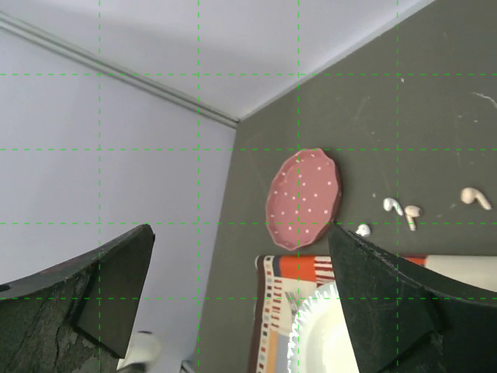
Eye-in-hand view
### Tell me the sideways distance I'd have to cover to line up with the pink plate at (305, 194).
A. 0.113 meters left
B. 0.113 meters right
B.

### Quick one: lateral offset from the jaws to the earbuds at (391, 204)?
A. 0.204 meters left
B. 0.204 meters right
B.

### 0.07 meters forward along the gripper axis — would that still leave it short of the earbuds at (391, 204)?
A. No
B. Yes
B.

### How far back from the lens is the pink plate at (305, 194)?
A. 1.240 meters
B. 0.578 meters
B.

